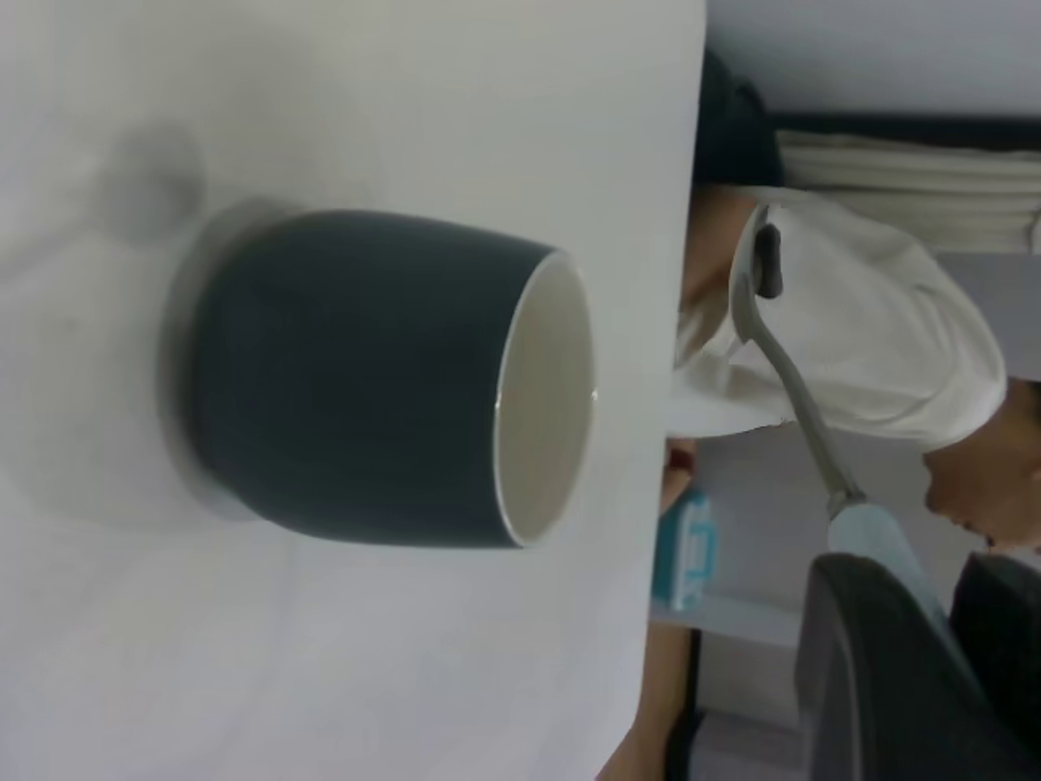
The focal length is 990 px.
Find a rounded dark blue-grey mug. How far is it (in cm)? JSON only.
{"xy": [392, 386], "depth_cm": 24.1}
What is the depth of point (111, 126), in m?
0.232
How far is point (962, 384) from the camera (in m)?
1.082
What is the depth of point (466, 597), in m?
0.455
